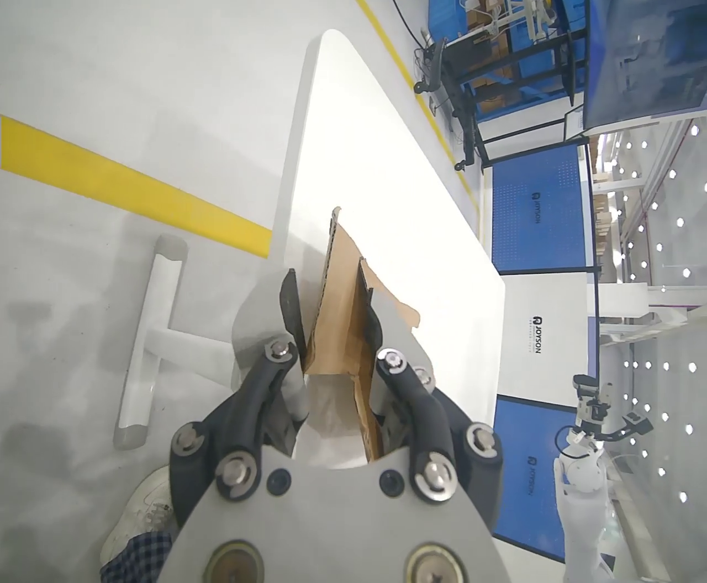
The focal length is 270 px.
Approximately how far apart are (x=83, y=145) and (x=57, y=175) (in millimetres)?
85

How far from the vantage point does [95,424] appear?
20.32 inches

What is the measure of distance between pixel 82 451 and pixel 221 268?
0.51m

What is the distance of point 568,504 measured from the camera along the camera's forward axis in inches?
22.47

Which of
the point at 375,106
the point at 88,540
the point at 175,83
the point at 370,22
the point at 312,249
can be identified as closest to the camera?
the point at 312,249

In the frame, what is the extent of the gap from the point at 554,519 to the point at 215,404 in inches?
141.34

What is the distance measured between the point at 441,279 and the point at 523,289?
3.29 m

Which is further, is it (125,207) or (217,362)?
(125,207)

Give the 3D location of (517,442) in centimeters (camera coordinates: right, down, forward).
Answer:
(194.8, 157.6, 273.7)

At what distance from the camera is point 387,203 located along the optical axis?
0.26 meters

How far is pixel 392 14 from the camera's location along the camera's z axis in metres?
1.55

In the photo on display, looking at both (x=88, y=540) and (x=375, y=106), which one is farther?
(x=88, y=540)

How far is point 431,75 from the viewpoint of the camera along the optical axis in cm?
173.4

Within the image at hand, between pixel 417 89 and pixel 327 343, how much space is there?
7.431ft

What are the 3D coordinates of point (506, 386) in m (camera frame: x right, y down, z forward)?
(1.913, 1.022, 2.923)

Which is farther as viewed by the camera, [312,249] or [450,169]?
[450,169]

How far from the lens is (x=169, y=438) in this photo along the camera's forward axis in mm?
626

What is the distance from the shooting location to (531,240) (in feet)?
9.91

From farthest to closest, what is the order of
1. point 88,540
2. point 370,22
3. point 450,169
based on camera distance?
point 450,169
point 370,22
point 88,540

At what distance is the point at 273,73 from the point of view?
2.893 ft

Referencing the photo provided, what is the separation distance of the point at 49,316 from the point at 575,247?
388.7 cm

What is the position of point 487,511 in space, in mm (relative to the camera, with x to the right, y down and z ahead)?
(33, 48, 55)

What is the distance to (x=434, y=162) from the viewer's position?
2.08 m
